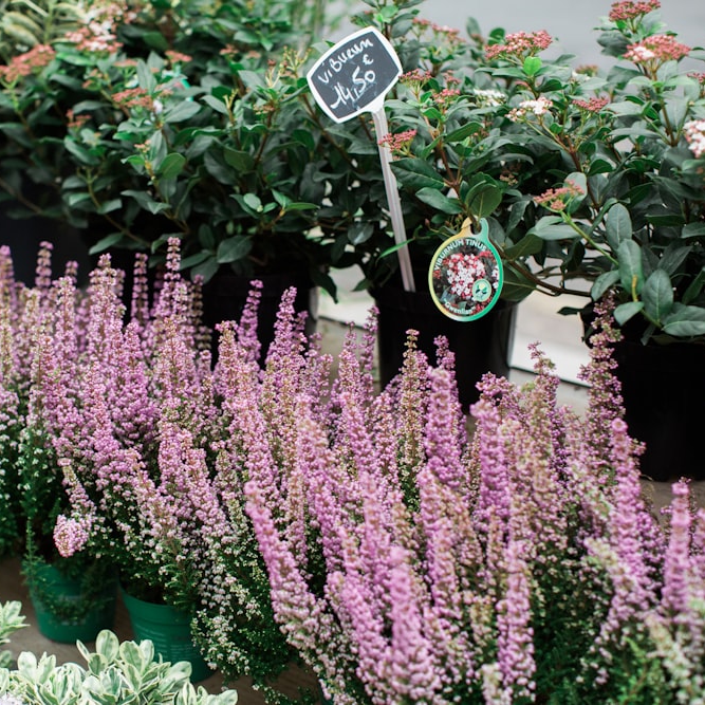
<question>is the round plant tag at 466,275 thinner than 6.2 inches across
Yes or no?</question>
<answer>yes</answer>
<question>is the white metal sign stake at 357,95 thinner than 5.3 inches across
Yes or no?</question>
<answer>yes</answer>
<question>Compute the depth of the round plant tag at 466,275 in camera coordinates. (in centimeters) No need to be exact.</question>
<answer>The camera is 115 centimeters from the round plant tag at 466,275.</answer>
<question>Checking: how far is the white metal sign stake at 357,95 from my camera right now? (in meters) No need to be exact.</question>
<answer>Somewhere near 1.18 meters.</answer>
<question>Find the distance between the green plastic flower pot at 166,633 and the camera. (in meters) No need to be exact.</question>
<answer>Its depth is about 1.18 meters.</answer>
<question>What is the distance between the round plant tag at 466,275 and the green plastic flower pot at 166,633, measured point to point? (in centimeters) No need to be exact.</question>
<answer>Best guess: 37 centimeters.</answer>
